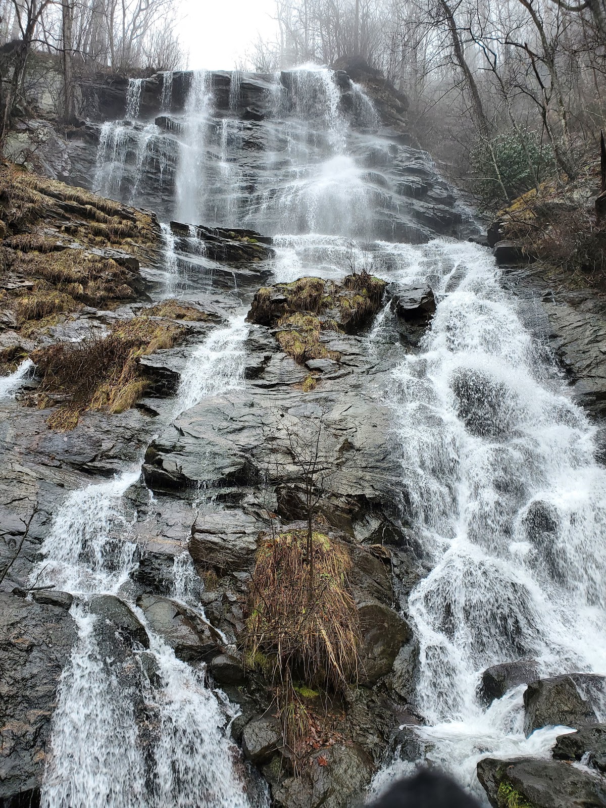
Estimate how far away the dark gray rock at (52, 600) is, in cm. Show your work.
Opposite edges: (31, 592), (73, 602)
Actual size ≈ 37.7 cm
Apparent size = √((73 - 31)² + (602 - 592)²) = 43 px
Focal length ≈ 460 px
Depth = focal length × actual size / apparent size = 460 × 37.7 / 43 = 403.3 cm
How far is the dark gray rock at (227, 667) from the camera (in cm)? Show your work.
Opposite edges: (210, 669), (243, 669)
Actual size ≈ 27.9 cm
Apparent size = 243 - 210 = 33 px
Depth = focal length × actual size / apparent size = 460 × 27.9 / 33 = 388.9 cm
